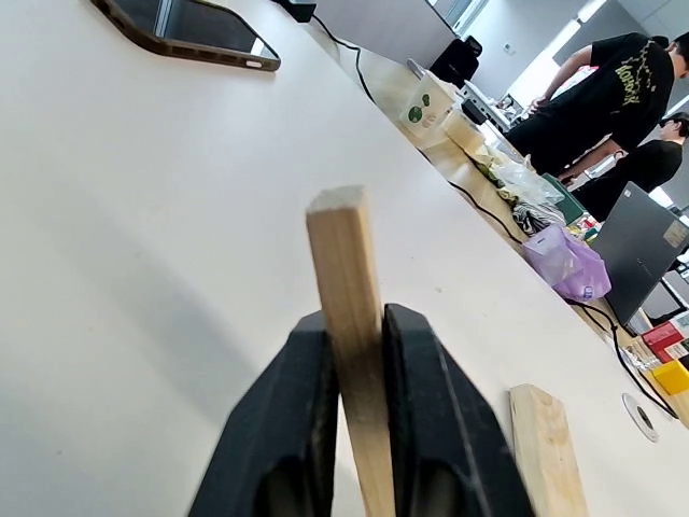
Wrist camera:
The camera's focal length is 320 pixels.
Is the plain crossbar stick at x=351, y=292 in excess of 10 centimetres from the lens? Write 1 for yes and 0 for no.
=> 0
what is distance of the point at x=574, y=491 to the camera
(Unit: cm) Roughly is fine. Number only.
=> 20
For this image, is the point at x=510, y=215 less than 55 centimetres away from the camera? Write 1 for yes and 0 for no.
=> 0
Which is farther out, the point at x=636, y=422 or the point at x=121, y=456?
=> point at x=636, y=422
Range to the point at x=360, y=396 in cm? Roughly is fine. Number only.
=> 8
